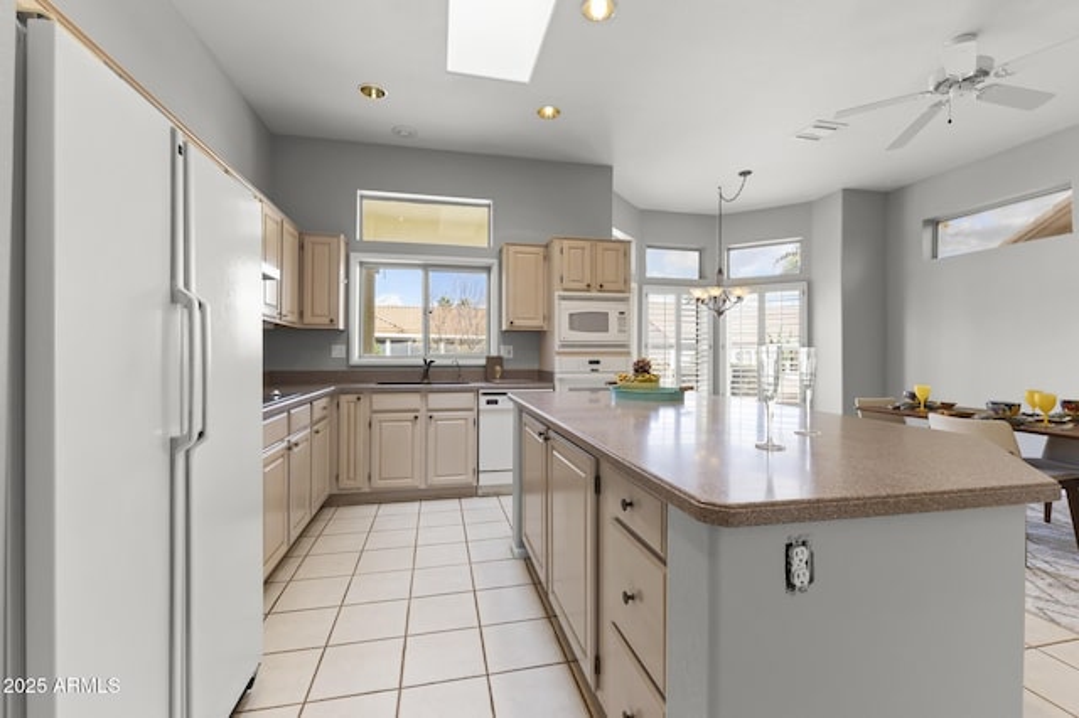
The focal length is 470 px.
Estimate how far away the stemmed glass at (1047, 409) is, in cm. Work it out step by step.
Endpoints: (1046, 392), (1046, 423)
Physical size: about 19.8 cm
Size in pixels = 423 - 392 = 31 px
Depth = focal length * physical size / size in pixels = 470 * 19.8 / 31 = 300.2 cm
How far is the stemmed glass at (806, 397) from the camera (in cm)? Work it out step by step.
Endpoints: (812, 347), (806, 437)
Physical size: about 24.4 cm
Size in pixels = sqrt((812 - 806)^2 + (437 - 347)^2) = 90 px
Depth = focal length * physical size / size in pixels = 470 * 24.4 / 90 = 127.4 cm
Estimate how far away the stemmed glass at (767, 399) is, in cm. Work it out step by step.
Endpoints: (769, 345), (769, 452)
Physical size: about 28.1 cm
Size in pixels = 452 - 345 = 107 px
Depth = focal length * physical size / size in pixels = 470 * 28.1 / 107 = 123.4 cm
